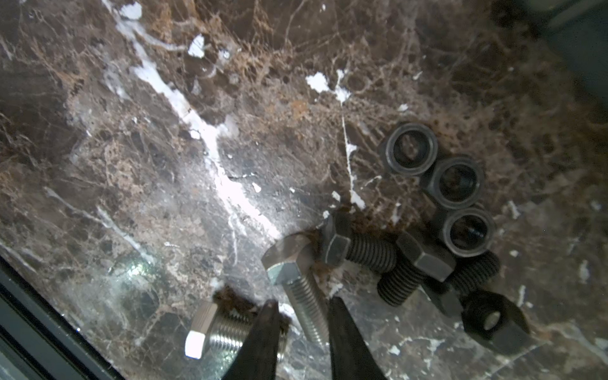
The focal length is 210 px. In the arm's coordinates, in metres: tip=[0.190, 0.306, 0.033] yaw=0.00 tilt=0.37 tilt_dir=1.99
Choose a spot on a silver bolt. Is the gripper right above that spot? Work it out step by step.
Silver bolt: pixel (288, 260)
Spot straight below the gripper: (304, 299)
Gap right in the picture ≈ -0.005 m
Gap up in the picture ≈ 0.022 m
Picture right, in the arm's axes = (cos(yaw), sin(yaw)) = (cos(0.00), sin(0.00)) = (1.000, 0.000)
Picture up, in the arm's axes = (-sin(yaw), cos(yaw)) = (0.000, 1.000)
Move = gap right × picture right + gap up × picture up = -0.005 × (1.000, 0.000) + 0.022 × (0.000, 1.000) = (-0.005, 0.022) m
New position = tip + move = (0.190, 0.306) + (-0.005, 0.022) = (0.185, 0.328) m
Distance to move = √((-0.005)² + 0.022²) = 0.023 m
Lined up (within 0.02 m)? 0.023 ≥ 0.02, so no
